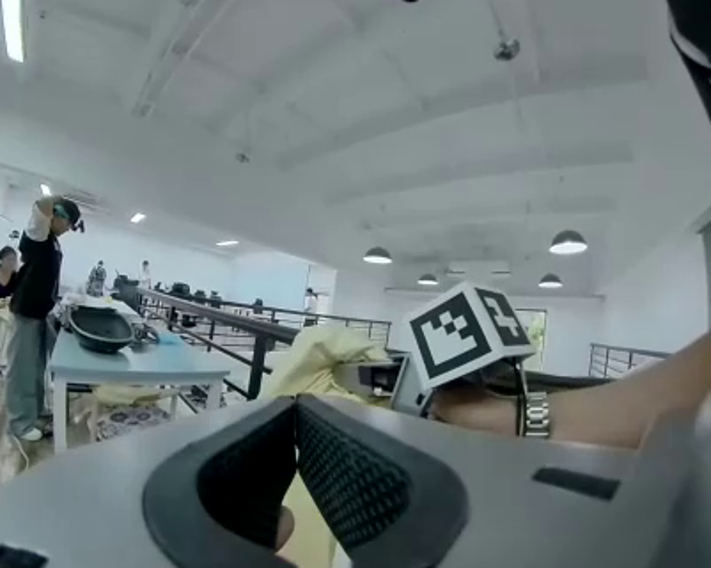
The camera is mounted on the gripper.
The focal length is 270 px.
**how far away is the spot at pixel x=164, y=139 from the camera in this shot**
approximately 278.2cm

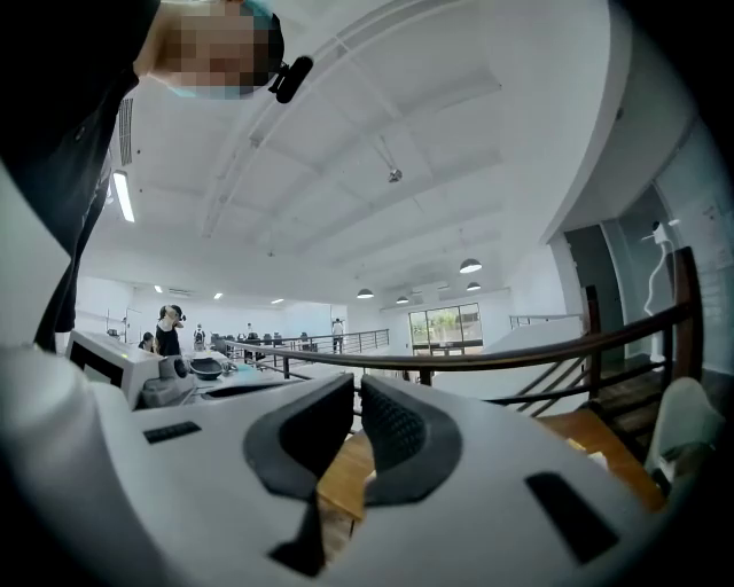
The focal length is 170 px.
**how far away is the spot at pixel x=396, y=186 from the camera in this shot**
approximately 292.2cm

